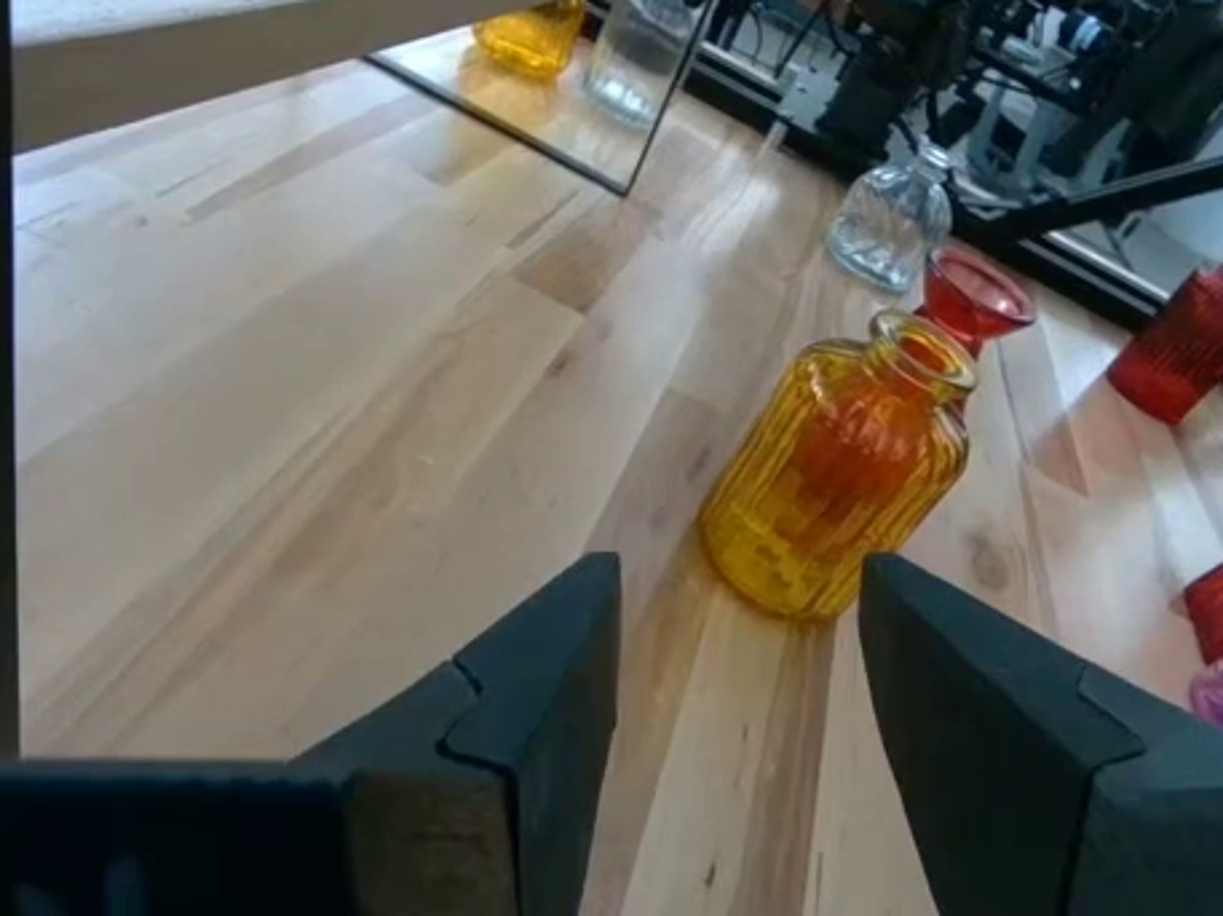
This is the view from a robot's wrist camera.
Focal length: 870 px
[request] how wide would u say the amber vase at (849, 462) is
I need it in meters. Roughly is fine. Leave out the unit.
[reply] 0.06
[request] Tell me the actual length of the amber vase at (849, 462). I need it in meters. Roughly is fine. Leave out the unit.
[reply] 0.10
[request] From this vantage point, how far off is the amber vase at (849, 462)? I need it in meters. Roughly is fine. Leave out the unit.
[reply] 0.25
